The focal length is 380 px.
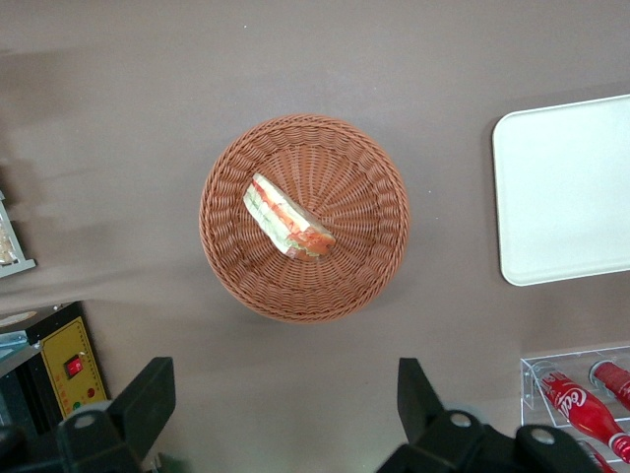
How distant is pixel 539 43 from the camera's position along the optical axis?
54.5 centimetres

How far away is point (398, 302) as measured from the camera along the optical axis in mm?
614

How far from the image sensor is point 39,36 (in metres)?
0.542

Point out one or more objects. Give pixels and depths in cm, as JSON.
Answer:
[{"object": "tray", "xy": [571, 186], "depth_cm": 57.8}, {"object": "sandwich", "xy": [286, 218], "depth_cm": 48.1}, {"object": "basket", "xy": [345, 167], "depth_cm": 56.3}]

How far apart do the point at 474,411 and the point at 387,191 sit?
0.412 metres

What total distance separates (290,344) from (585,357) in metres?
0.487

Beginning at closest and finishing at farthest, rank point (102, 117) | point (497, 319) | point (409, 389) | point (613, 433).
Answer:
1. point (409, 389)
2. point (613, 433)
3. point (102, 117)
4. point (497, 319)

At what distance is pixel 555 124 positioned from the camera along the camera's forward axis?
0.562 metres

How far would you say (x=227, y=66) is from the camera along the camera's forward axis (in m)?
0.550

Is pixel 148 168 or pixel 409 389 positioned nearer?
pixel 409 389

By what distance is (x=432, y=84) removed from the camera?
1.821ft

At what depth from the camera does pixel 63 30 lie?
540 mm

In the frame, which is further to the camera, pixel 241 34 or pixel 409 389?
pixel 241 34

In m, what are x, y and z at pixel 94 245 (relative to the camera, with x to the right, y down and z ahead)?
(-0.350, 0.007, 0.596)

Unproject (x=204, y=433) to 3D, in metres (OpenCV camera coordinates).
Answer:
(-0.196, 0.330, 0.655)

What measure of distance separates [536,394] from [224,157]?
2.059ft

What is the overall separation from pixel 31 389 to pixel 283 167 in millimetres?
446

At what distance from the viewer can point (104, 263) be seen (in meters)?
0.601
